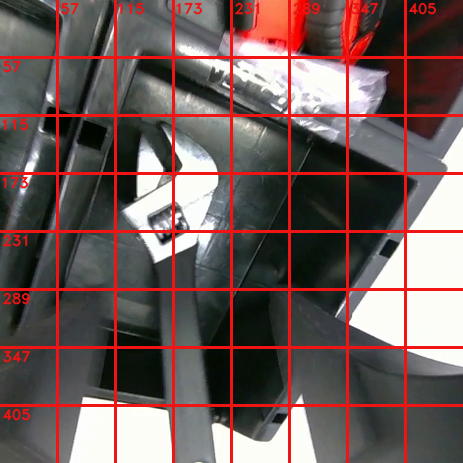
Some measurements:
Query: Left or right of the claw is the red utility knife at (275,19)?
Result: Right.
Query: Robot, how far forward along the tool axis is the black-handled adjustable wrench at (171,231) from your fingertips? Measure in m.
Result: Approximately 0.030 m.
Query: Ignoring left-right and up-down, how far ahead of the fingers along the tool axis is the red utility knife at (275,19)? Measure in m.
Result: Approximately 0.087 m.
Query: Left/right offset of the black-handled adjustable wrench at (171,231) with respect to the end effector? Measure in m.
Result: Left by 0.008 m.
